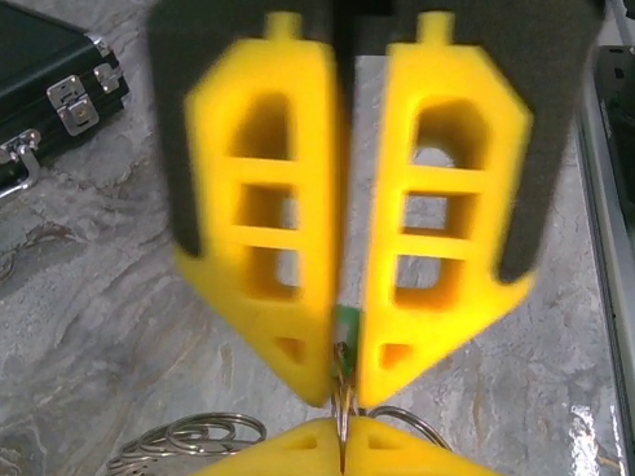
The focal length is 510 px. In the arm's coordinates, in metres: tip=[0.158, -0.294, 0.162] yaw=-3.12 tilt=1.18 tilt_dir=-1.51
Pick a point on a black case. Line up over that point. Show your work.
Black case: pixel (13, 84)
Spot straight below the gripper: below the image
Offset right in the image ≈ -0.235 m
Offset up in the image ≈ 0.285 m
Image right, in the arm's axes = (cos(yaw), sin(yaw)) = (cos(-3.12), sin(-3.12)) = (-1.000, -0.022)
Image up, in the arm's axes = (-sin(yaw), cos(yaw)) = (0.022, -1.000)
Move = offset right × image right + offset up × image up = -0.235 × (-1.000, -0.022) + 0.285 × (0.022, -1.000) = (0.241, -0.280) m
Target = tip + move = (0.158, -0.294) + (0.241, -0.280) = (0.399, -0.574) m
Length of the move = √(0.241² + (-0.280)²) = 0.369 m
Lined up before moving (within 0.02 m)? 0.369 ≥ 0.02, so no
